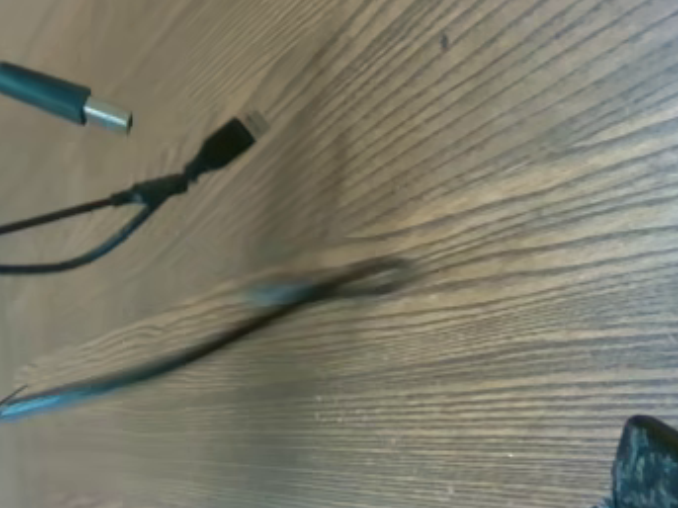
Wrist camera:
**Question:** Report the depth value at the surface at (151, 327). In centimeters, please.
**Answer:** 54.7 cm

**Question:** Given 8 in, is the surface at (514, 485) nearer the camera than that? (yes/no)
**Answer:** No

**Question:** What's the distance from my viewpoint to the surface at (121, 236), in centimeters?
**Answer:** 58.4 cm

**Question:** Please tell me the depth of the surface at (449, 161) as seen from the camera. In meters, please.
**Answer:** 0.298 m

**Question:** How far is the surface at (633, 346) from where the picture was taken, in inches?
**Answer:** 9.6 in

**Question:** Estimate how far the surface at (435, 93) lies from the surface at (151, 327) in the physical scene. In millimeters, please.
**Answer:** 350 mm

